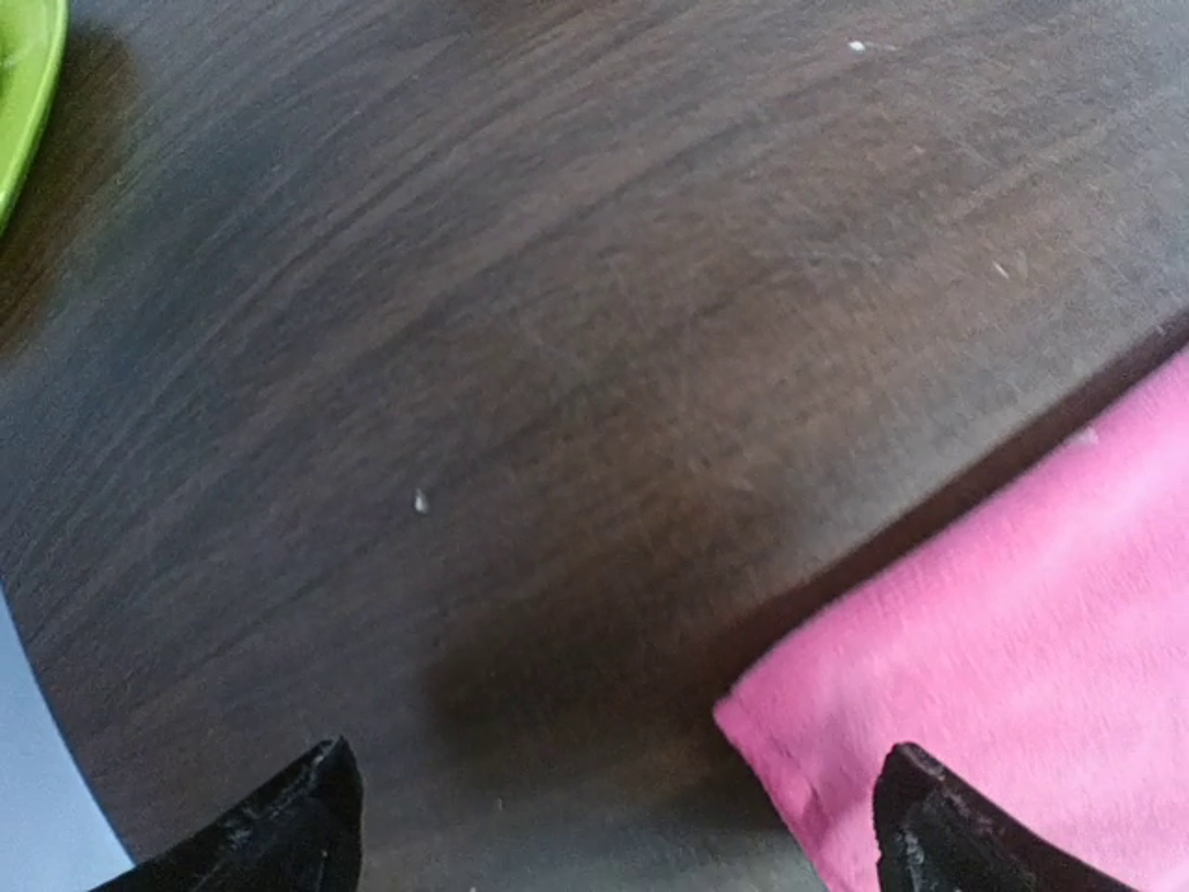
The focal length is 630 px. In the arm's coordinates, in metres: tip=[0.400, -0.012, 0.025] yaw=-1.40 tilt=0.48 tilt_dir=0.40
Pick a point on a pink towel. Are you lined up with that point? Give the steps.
Pink towel: at (1017, 649)
Where the gripper would land: (627, 751)
Gap right in the picture ~ 0.073 m
Gap up in the picture ~ 0.019 m
Picture right, in the arm's axes = (cos(yaw), sin(yaw)) = (cos(-1.40), sin(-1.40)) = (0.170, -0.985)
Picture up, in the arm's axes = (-sin(yaw), cos(yaw)) = (0.985, 0.170)
Move = gap right * picture right + gap up * picture up = 0.073 * (0.170, -0.985) + 0.019 * (0.985, 0.170) = (0.031, -0.069) m
Goal = tip + move = (0.400, -0.012) + (0.031, -0.069) = (0.431, -0.081) m
Distance to move = sqrt(0.031**2 + (-0.069)**2) = 0.076 m
Lined up (within 0.02 m)? 0.076 >= 0.02, so no
